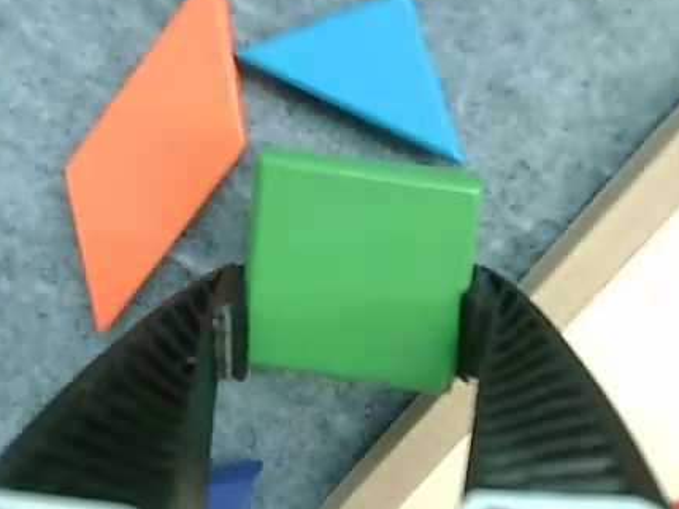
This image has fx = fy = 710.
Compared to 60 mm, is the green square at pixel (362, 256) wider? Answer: No
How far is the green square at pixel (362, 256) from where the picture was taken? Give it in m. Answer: Its depth is about 0.117 m.
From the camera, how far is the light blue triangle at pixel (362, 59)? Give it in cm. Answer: 13.1 cm.
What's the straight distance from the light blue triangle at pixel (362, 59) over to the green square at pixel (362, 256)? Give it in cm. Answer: My estimate is 3.7 cm.
